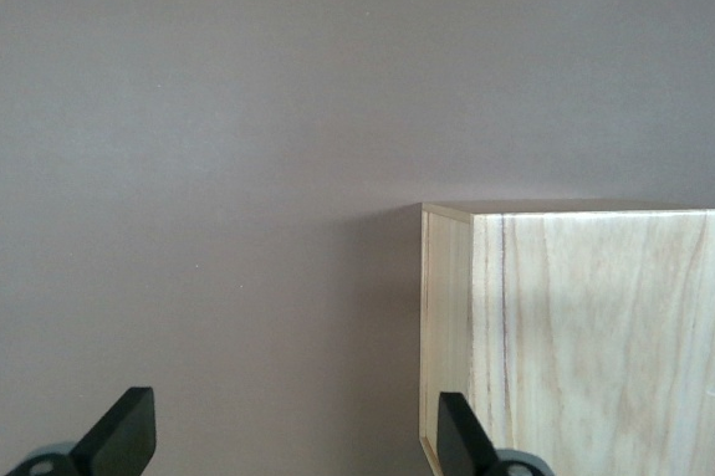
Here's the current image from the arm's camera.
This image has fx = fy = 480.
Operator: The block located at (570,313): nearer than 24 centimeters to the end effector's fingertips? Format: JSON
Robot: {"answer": false}
